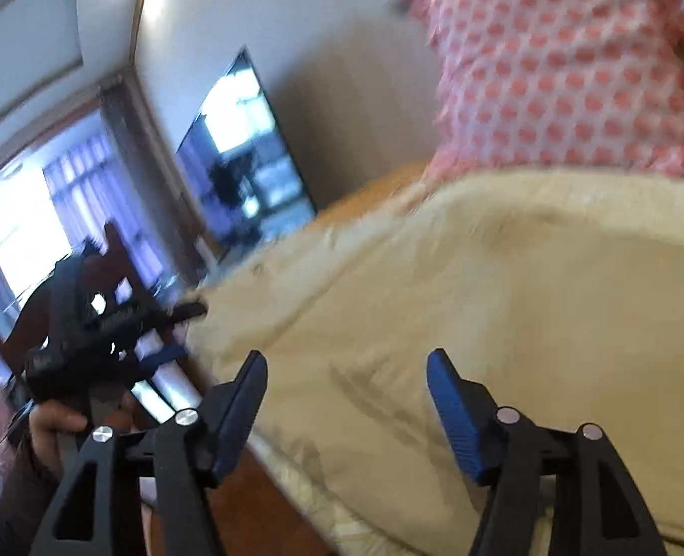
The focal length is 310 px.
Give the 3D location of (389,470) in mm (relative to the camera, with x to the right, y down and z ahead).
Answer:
(19, 79, 109)

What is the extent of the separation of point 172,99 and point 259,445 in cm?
243.6

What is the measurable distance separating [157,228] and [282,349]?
9.882 ft

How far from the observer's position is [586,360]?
0.11 metres

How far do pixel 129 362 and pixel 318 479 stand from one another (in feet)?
0.71

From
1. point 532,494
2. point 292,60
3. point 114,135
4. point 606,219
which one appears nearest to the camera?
point 532,494

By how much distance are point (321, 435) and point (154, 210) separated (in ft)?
10.22

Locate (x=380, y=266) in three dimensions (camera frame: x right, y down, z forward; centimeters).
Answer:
(3.2, -0.9, 25.7)

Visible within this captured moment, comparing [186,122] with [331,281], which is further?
[186,122]

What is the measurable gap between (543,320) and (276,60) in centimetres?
108.7

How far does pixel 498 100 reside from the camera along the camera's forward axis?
14.36 inches

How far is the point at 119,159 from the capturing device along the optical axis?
7.599 ft

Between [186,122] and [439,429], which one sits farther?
[186,122]

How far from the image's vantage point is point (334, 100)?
0.78m

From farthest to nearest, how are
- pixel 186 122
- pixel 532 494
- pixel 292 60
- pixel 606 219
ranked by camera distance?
pixel 186 122 → pixel 292 60 → pixel 606 219 → pixel 532 494

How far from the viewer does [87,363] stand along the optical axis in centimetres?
16.8

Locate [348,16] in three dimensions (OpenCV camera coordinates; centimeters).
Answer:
(1.1, -65.4, 57.0)

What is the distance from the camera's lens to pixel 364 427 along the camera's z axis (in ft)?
0.44

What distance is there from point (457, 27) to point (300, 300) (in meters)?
0.50

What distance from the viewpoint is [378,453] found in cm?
11.8

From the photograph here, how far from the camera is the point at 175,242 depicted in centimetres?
268.8

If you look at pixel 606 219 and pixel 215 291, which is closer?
pixel 606 219

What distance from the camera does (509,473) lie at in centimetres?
5.2
